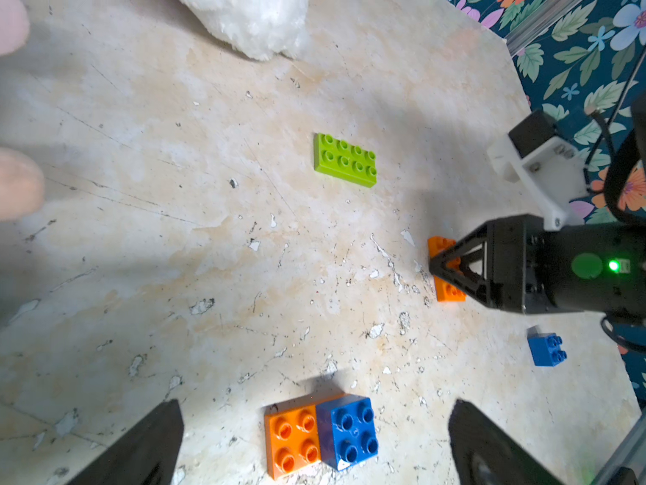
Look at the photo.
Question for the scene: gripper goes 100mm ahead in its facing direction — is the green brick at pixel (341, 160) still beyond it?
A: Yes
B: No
A: Yes
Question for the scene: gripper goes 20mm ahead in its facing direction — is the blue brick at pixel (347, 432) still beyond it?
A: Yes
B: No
A: Yes
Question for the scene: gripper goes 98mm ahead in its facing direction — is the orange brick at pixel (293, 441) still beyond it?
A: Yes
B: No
B: No
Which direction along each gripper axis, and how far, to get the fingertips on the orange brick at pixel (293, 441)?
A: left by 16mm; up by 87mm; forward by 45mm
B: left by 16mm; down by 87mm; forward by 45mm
B: left by 16mm; down by 87mm; forward by 45mm
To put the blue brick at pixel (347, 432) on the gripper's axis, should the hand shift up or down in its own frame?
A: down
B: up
A: down
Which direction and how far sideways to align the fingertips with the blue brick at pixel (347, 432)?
Right by 17mm
